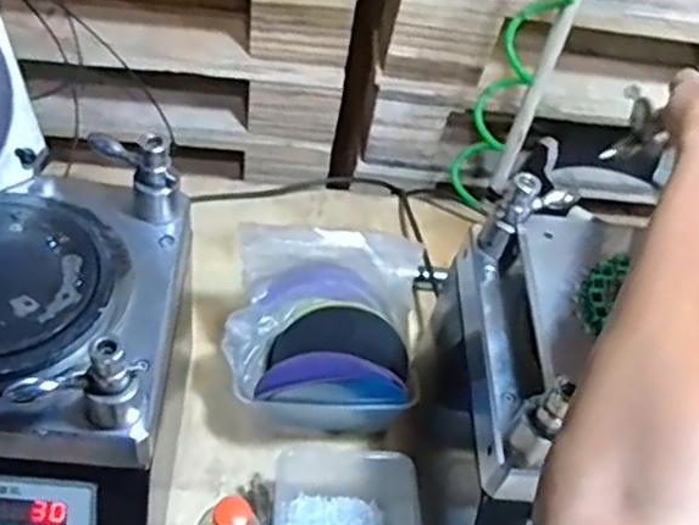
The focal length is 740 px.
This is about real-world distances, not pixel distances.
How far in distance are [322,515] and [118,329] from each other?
0.927 feet

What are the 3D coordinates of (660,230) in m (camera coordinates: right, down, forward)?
(0.164, -0.016, 0.410)

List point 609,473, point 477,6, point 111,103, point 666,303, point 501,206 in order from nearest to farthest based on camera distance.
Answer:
point 609,473, point 666,303, point 501,206, point 477,6, point 111,103

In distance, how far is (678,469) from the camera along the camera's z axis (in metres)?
0.29

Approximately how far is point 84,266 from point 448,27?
0.60m

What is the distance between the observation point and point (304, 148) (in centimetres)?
107.0

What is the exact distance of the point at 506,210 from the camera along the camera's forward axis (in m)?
0.56

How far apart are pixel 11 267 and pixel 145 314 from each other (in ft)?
0.29

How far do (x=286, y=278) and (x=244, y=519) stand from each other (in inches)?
10.00

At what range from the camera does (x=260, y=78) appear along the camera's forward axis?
0.99 meters

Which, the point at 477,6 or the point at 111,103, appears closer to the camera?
the point at 477,6

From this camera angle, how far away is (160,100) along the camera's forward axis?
1.04 metres

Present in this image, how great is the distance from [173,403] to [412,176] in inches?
20.64

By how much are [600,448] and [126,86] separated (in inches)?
35.62

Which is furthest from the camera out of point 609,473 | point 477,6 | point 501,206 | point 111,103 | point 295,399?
point 111,103

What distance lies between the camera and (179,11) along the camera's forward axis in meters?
0.98

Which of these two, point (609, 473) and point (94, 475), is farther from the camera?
point (94, 475)

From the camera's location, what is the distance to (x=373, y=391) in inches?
26.49

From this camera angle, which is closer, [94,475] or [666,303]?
[666,303]

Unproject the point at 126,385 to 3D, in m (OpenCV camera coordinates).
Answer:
(-0.129, 0.071, 0.419)

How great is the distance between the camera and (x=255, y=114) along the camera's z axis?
1.03m

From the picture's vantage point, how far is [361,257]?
72.9 centimetres

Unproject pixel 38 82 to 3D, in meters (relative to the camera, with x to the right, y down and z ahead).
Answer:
(-0.405, -0.233, 0.969)
